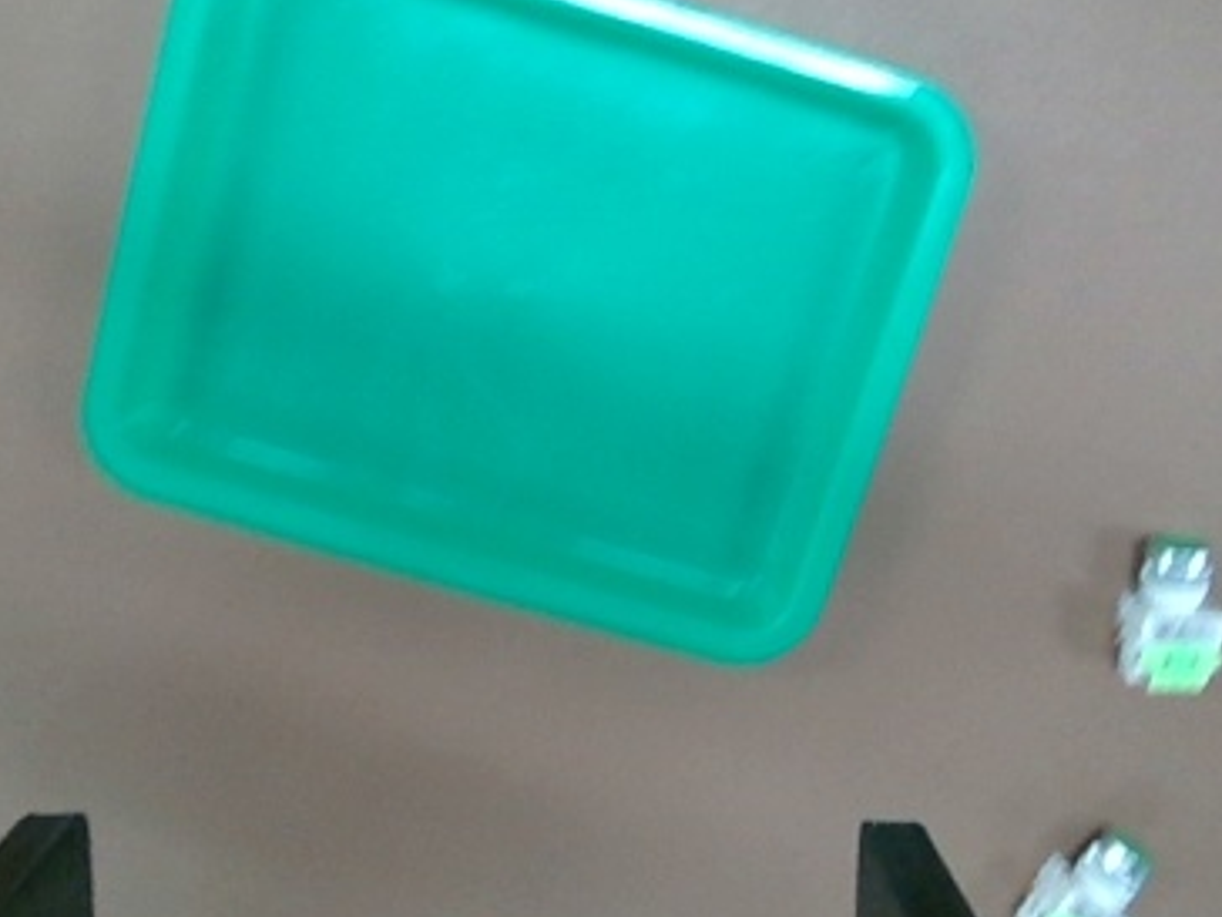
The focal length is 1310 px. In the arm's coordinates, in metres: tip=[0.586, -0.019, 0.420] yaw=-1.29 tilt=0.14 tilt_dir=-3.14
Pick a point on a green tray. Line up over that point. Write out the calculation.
Green tray: at (525, 277)
Going straight down, the gripper lands at: (575, 283)
Offset right in the picture ≈ -0.022 m
Offset up in the picture ≈ 0.003 m
Picture right, in the arm's axes = (cos(yaw), sin(yaw)) = (cos(-1.29), sin(-1.29)) = (0.277, -0.961)
Picture up, in the arm's axes = (-sin(yaw), cos(yaw)) = (0.961, 0.277)
Move = offset right * picture right + offset up * picture up = -0.022 * (0.277, -0.961) + 0.003 * (0.961, 0.277) = (-0.003, 0.022) m
New position = tip + move = (0.586, -0.019) + (-0.003, 0.022) = (0.583, 0.003) m
Length of the move = sqrt((-0.003)^2 + 0.022^2) = 0.022 m
Lined up before the move (within 0.02 m)? 0.022 >= 0.02, so no
